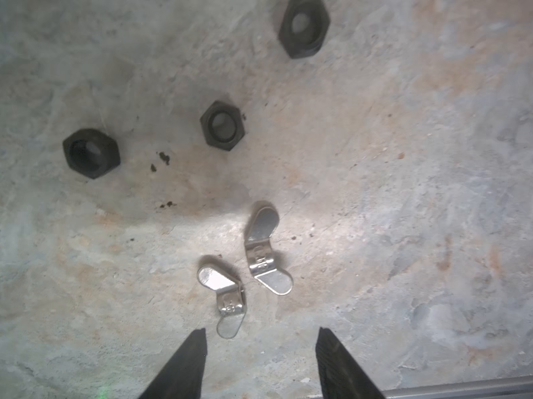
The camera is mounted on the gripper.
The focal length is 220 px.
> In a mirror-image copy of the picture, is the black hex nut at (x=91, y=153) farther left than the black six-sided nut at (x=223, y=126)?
no
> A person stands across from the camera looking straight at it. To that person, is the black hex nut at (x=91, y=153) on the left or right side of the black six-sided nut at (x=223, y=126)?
right
